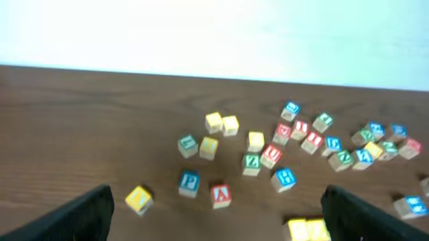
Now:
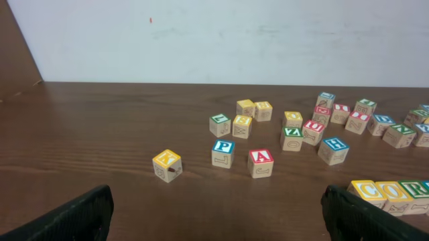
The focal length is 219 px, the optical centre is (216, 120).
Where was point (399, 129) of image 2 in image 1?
[341, 157]
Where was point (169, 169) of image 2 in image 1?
[141, 209]
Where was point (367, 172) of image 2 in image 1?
[307, 198]
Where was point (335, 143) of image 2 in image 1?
[285, 176]
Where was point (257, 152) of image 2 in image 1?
[218, 189]
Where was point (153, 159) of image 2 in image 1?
[126, 199]
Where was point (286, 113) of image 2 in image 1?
[250, 134]
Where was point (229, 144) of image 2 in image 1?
[195, 178]
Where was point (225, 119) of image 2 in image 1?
[193, 143]
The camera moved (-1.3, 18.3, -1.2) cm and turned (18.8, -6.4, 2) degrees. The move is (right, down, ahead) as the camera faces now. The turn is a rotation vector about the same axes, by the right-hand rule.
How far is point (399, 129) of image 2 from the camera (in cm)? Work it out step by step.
In image 1: (341, 157)
Lens distortion: small
Without the rotation = (341, 157) rotated by (-18.8, 6.4, -2) degrees = (397, 239)
Shift in y = 239 - 129 = 110 px
Pixels from centre = 239 - 120 = 119 px
Depth = (focal length × move down - pixels from centre × move ahead) / shift = (219 × 18.3 - 119 × (-1.2)) / 110 = (4007.7 - (-142.8)) / 110 = 4150.5 / 110 = 37.7 cm
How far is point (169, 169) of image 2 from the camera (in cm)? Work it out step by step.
In image 1: (141, 209)
Lens distortion: small
Without the rotation = (141, 209) rotated by (-18.8, 6.4, -2) degrees = (159, 307)
Shift in y = 307 - 169 = 138 px
Pixels from centre = 307 - 120 = 187 px
Depth = (focal length × move down - pixels from centre × move ahead) / shift = (219 × 18.3 - 187 × (-1.2)) / 138 = (4007.7 - (-224.4)) / 138 = 4232.1 / 138 = 30.7 cm
